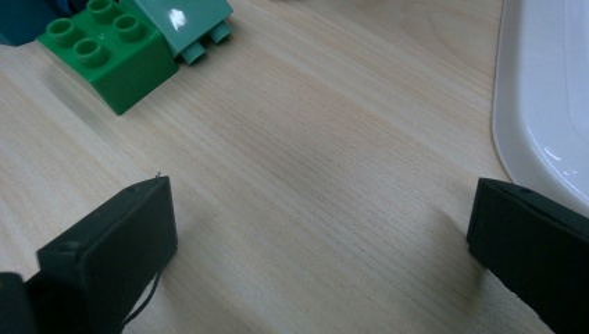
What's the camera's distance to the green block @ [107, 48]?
4.3 inches.

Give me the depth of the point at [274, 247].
3.8 inches.

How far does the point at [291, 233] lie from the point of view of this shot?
3.9 inches.

